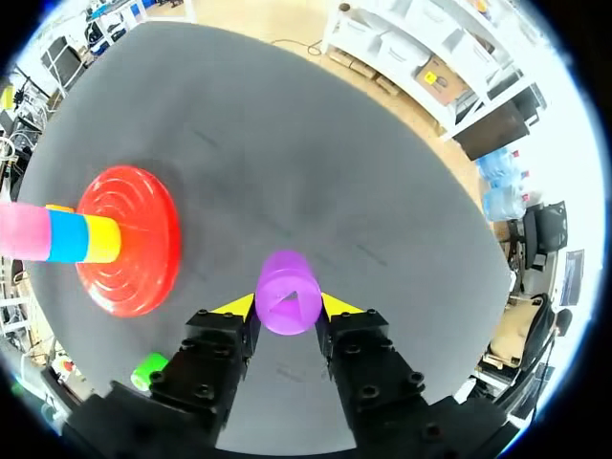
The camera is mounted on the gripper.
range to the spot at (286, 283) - 8.6 centimeters
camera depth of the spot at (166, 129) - 19.2 centimeters
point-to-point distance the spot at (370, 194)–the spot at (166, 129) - 25.4 centimeters
